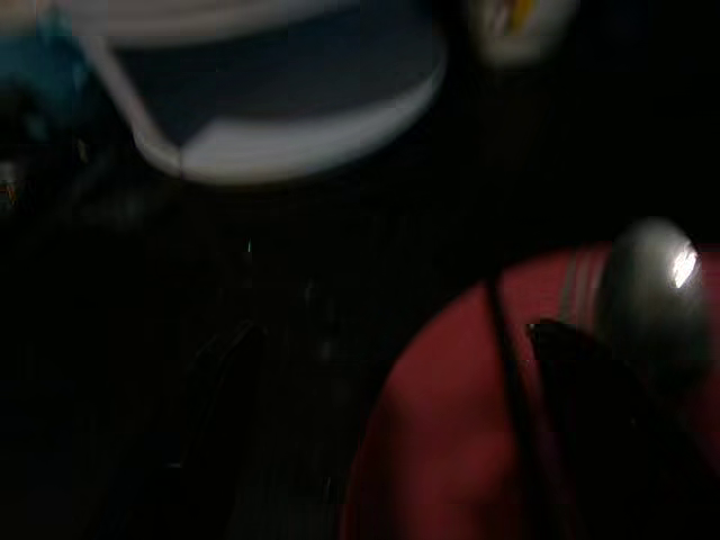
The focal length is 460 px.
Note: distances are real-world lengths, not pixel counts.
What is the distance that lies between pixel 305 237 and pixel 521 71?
182 mm

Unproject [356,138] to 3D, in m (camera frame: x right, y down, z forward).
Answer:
(-0.005, -0.077, 0.272)

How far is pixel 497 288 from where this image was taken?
0.179 m

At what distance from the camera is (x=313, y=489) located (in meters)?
0.155

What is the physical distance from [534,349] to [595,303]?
7.6 cm

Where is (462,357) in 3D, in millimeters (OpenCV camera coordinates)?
(35, 32, 164)

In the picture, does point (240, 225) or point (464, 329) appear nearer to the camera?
point (464, 329)

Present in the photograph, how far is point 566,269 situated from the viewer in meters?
0.179

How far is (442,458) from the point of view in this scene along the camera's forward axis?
144 millimetres

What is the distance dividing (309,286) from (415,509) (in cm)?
11.2

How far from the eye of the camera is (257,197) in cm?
26.0

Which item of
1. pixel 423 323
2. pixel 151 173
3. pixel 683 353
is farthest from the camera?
pixel 151 173

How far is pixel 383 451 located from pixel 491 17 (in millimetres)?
308

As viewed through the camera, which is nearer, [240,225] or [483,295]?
[483,295]

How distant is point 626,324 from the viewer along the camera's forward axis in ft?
0.483

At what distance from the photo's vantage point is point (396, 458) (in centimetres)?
14.5

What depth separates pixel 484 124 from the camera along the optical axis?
0.272 m

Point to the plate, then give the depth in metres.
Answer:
(450, 417), 0.151 metres
